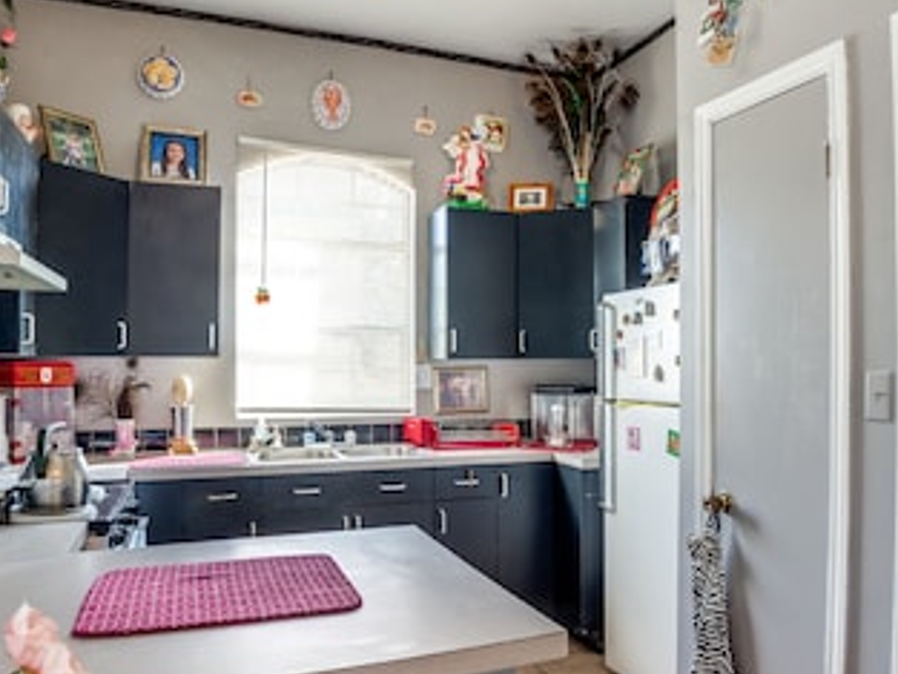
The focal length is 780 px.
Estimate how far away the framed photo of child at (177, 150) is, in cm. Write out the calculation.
Endpoints: (140, 154), (207, 154)
Actual span ≈ 32.6 cm
Apparent span = 207 - 140 = 67 px
Depth = focal length · actual span / apparent span = 780 · 32.6 / 67 = 379.5 cm
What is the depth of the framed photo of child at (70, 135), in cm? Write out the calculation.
Endpoints: (39, 106), (100, 171)
Actual span ≈ 41.0 cm
Apparent span = √((100 - 39)² + (171 - 106)²) = 89 px
Depth = focal length · actual span / apparent span = 780 · 41.0 / 89 = 359.3 cm
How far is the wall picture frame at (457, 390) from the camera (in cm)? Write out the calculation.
Endpoints: (433, 390), (489, 390)
Actual span ≈ 31.5 cm
Apparent span = 489 - 433 = 56 px
Depth = focal length · actual span / apparent span = 780 · 31.5 / 56 = 438.8 cm
